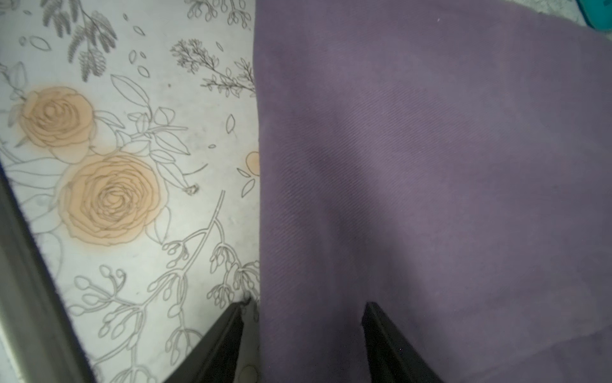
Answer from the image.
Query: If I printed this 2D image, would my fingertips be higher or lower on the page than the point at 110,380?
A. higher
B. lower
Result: A.
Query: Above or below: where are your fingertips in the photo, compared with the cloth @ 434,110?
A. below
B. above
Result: A.
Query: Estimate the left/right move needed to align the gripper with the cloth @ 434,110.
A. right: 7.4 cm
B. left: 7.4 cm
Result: A.
